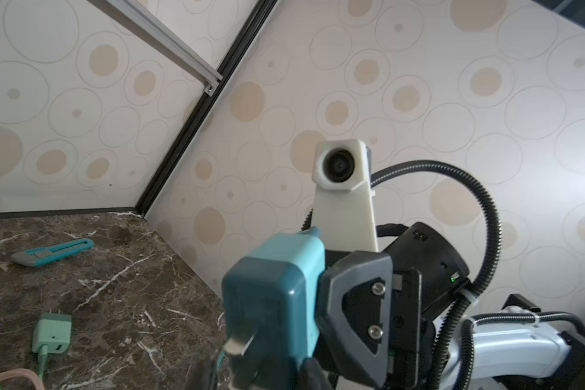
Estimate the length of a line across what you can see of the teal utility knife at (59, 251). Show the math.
True size ≈ 14.0 cm
Opposite edges: (14, 261), (93, 245)
Size in pixels = √((93 - 14)² + (261 - 245)²) = 81 px
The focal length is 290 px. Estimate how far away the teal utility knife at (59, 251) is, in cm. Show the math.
Depth = focal length · true size / size in pixels = 290 · 14.0 / 81 = 50.1 cm
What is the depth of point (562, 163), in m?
0.601
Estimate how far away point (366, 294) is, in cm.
16.4
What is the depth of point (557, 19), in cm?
59.2
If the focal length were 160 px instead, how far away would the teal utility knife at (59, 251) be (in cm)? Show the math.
Depth = focal length · true size / size in pixels = 160 · 14.0 / 81 = 27.7 cm
